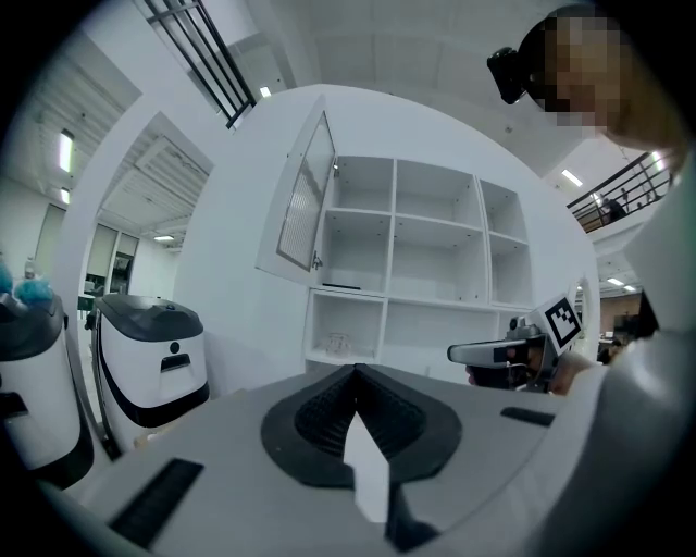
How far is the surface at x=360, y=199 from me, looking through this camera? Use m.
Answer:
0.885
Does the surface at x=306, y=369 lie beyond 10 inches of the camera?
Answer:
yes
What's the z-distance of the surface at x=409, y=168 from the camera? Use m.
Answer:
0.679
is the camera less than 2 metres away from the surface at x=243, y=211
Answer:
yes
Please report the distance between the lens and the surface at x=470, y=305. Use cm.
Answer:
54.9
